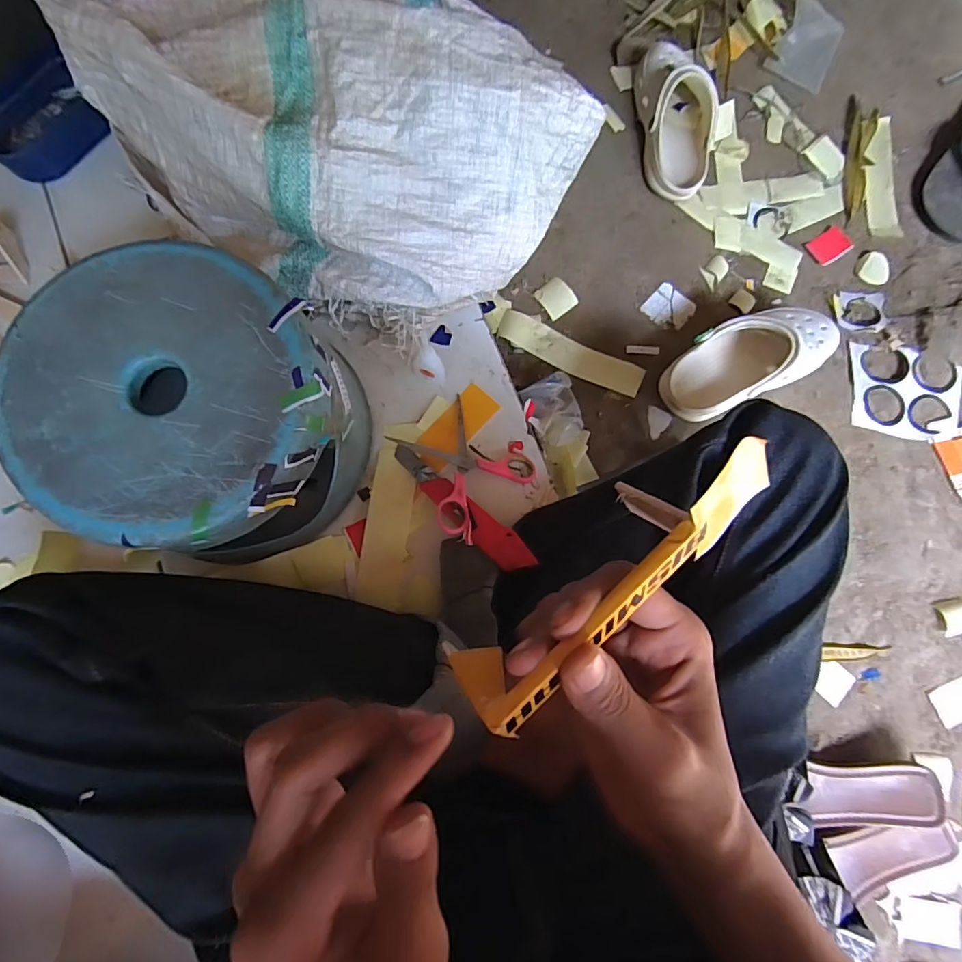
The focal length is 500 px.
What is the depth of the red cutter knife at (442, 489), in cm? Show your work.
Edge pixels: (394, 451), (532, 567)
Real size across the view ≈ 17.5 cm
Size in pixels = sqrt((532 - 394)^2 + (567 - 451)^2) = 180 px
Depth = focal length * real size / size in pixels = 500 * 17.5 / 180 = 48.6 cm
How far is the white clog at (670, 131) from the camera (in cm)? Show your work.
Edge pixels: (667, 41), (688, 200)
Real size across the view ≈ 22.8 cm
Size in pixels = sqrt((688 - 667)^2 + (200 - 41)^2) = 160 px
Depth = focal length * real size / size in pixels = 500 * 22.8 / 160 = 71.2 cm
